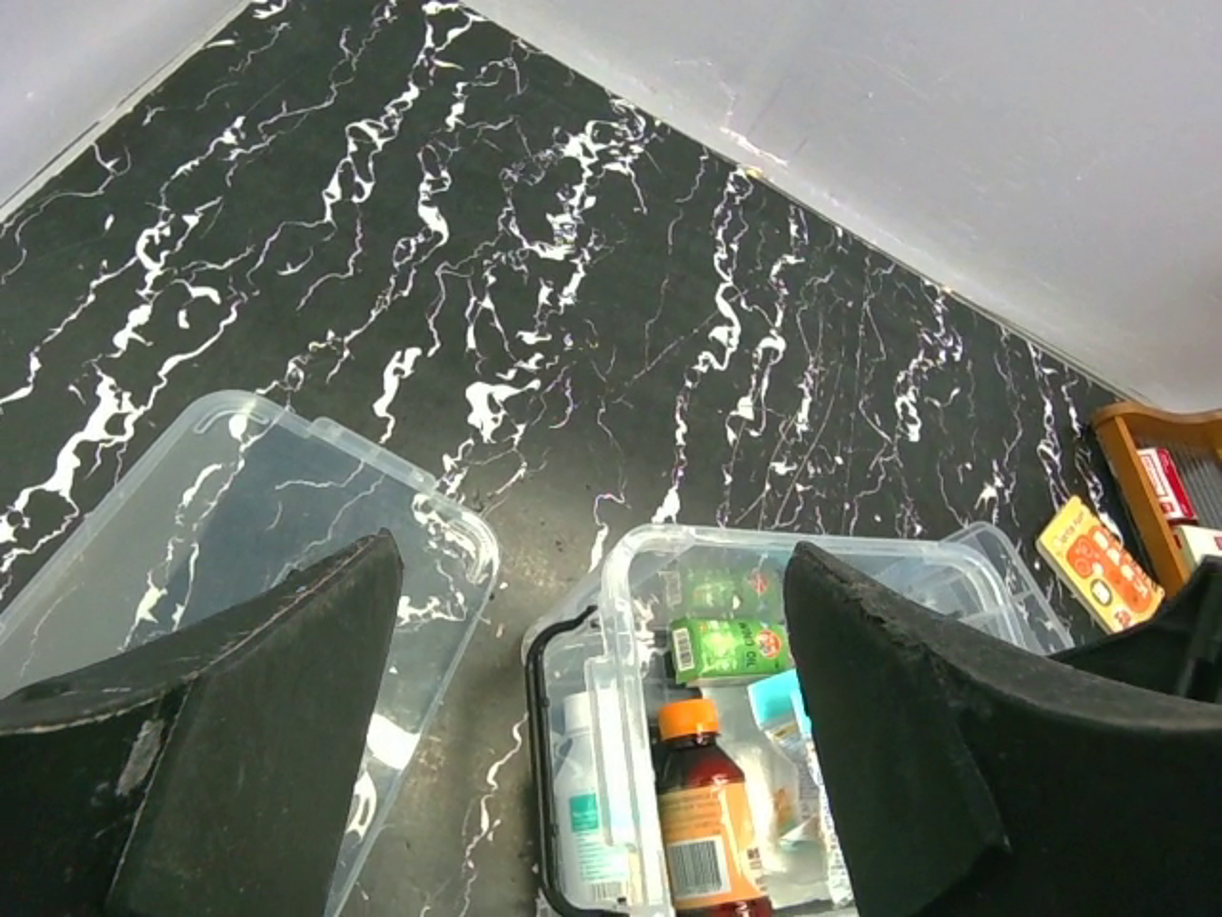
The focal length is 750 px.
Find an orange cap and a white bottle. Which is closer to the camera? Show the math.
Orange cap: at (684, 717), depth ~ 36.2 cm
White bottle: at (592, 864), depth ~ 30.6 cm
Compare the depths: 30.6 < 36.2
Closer to the camera: white bottle
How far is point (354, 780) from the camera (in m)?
0.126
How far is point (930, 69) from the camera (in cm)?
58.8
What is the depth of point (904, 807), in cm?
9.0
